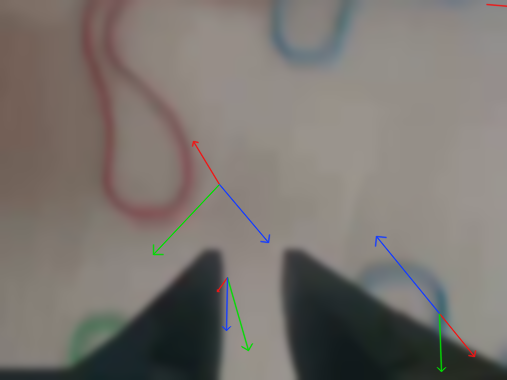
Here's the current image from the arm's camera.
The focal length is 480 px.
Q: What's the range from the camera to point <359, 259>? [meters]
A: 0.184 meters
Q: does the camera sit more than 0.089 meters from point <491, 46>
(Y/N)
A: Y
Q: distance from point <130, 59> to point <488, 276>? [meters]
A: 0.157 meters
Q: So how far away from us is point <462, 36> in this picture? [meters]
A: 0.179 meters
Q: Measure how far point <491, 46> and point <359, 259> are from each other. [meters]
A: 0.090 meters
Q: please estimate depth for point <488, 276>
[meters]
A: 0.194 meters
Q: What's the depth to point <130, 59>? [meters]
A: 0.160 meters
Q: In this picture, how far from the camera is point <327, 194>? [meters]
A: 0.179 meters
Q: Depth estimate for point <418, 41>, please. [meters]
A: 0.177 meters
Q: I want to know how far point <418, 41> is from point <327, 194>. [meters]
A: 0.062 meters
